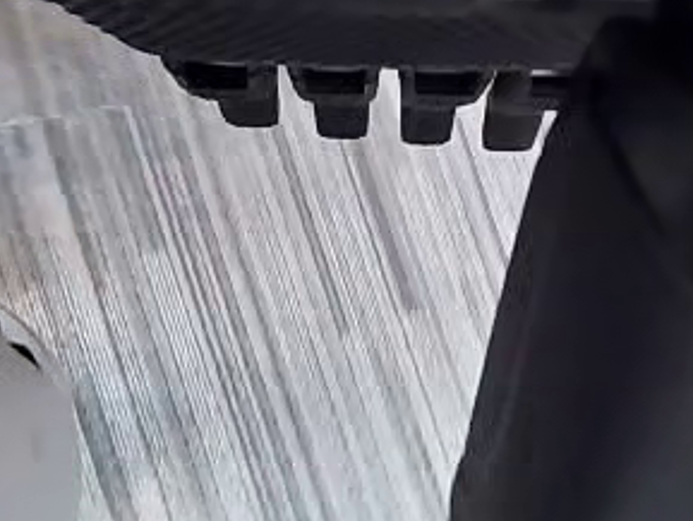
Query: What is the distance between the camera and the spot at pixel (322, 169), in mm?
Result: The depth is 654 millimeters.
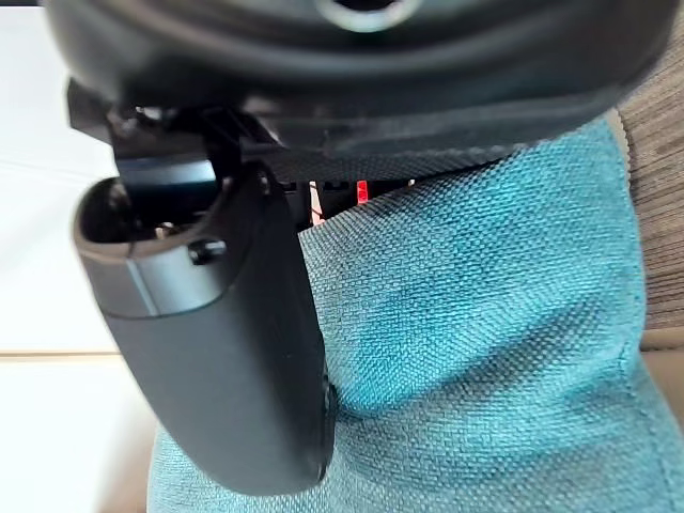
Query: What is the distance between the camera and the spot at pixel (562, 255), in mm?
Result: The depth is 87 millimeters.
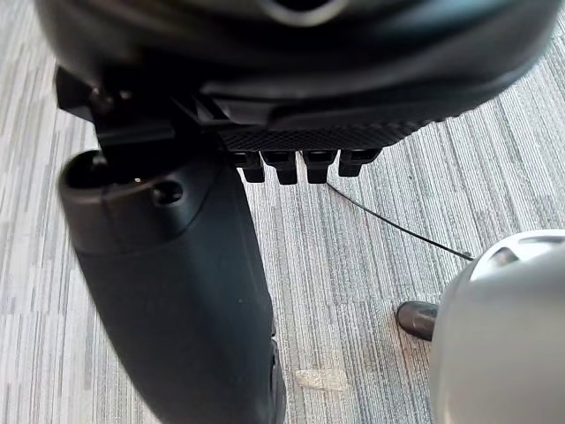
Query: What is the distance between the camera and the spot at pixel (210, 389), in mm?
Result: The depth is 68 millimeters.
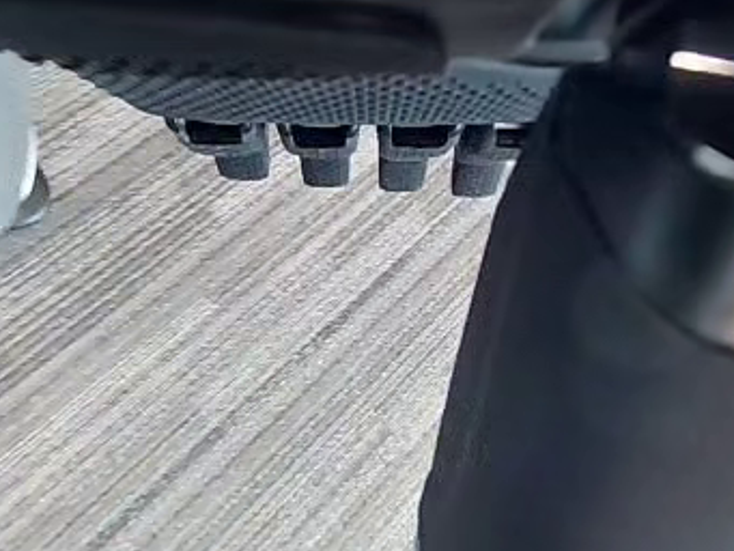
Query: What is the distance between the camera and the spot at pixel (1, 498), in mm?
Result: The depth is 550 millimeters.
